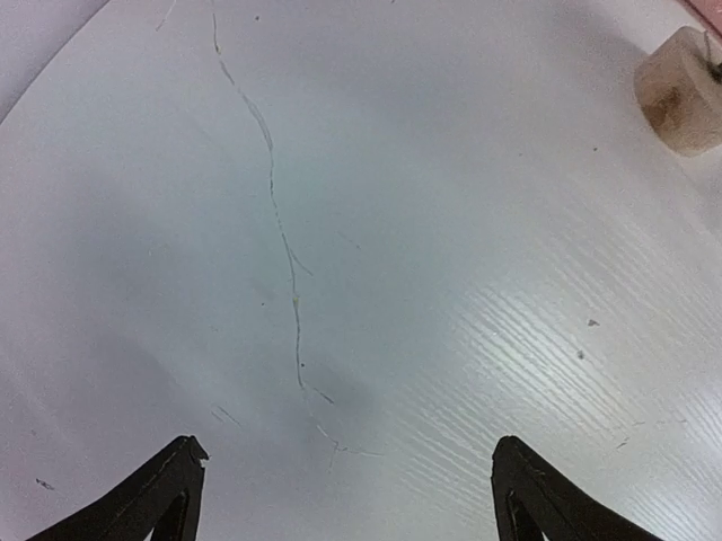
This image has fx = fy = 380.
Q1. What is the distance between the camera and the bare table at (350, 487)?
A1. 15.6 centimeters

Q2. Is the point at (221, 519) in front of the point at (639, 98), as seen from the camera? Yes or no?
A2. yes

Q3. Camera distance of the point at (210, 523)?
A3. 15.2 centimeters

